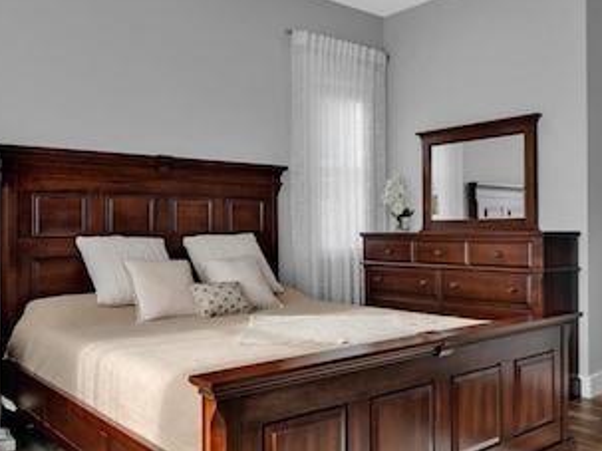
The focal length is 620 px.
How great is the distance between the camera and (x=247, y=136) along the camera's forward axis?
4.72 m

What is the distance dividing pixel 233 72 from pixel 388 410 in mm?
3179

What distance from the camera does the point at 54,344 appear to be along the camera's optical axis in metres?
2.85

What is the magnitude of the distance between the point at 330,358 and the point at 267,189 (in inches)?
115

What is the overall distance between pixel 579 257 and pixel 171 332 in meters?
3.03

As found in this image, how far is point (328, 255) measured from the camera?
203 inches

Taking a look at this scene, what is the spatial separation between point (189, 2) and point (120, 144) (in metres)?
1.20

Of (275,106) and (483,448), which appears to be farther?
(275,106)

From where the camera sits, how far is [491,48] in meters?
5.00

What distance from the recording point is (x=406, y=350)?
215 centimetres

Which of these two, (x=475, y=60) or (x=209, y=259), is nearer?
(x=209, y=259)

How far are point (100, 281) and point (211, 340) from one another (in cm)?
121

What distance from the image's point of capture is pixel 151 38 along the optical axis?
4169 mm

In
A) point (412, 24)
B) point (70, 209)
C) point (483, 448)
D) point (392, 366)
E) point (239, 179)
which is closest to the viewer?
point (392, 366)

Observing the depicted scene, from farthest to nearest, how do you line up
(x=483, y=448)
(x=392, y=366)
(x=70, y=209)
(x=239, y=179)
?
(x=239, y=179), (x=70, y=209), (x=483, y=448), (x=392, y=366)

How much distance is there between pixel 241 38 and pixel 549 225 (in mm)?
2678

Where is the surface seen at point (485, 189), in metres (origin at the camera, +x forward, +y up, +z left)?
(4.99, 0.28, -1.44)

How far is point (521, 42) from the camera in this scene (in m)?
4.80

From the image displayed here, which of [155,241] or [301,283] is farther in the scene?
[301,283]

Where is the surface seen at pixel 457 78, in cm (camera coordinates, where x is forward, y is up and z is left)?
(525, 121, -128)

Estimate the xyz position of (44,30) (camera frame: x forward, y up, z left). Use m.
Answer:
(3.67, 1.18, 1.56)

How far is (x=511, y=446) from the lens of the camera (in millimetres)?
2693

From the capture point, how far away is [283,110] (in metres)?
4.95
